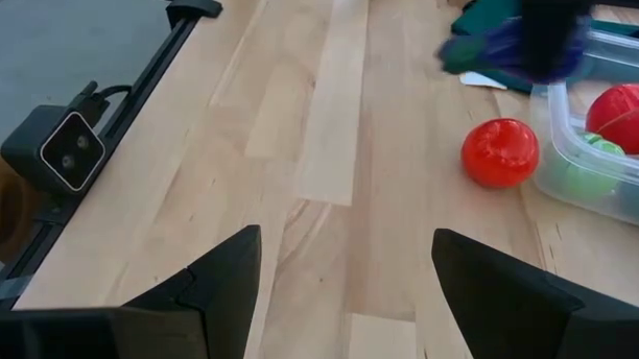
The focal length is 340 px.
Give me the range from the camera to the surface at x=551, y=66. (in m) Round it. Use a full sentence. In this image, the depth of the surface at x=551, y=66 is roughly 0.18 m.
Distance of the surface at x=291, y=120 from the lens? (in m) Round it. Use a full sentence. Judging by eye, the surface at x=291, y=120 is 0.31 m from the camera.
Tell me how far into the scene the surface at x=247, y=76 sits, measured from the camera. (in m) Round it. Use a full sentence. The surface at x=247, y=76 is at a depth of 0.34 m.
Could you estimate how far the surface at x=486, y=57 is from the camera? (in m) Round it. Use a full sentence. Measured from the camera, the surface at x=486, y=57 is 0.19 m away.
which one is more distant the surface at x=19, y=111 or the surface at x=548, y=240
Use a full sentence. Depth comparison of the surface at x=19, y=111 and the surface at x=548, y=240: the farther is the surface at x=19, y=111.
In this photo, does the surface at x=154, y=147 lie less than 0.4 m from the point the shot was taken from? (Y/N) Y
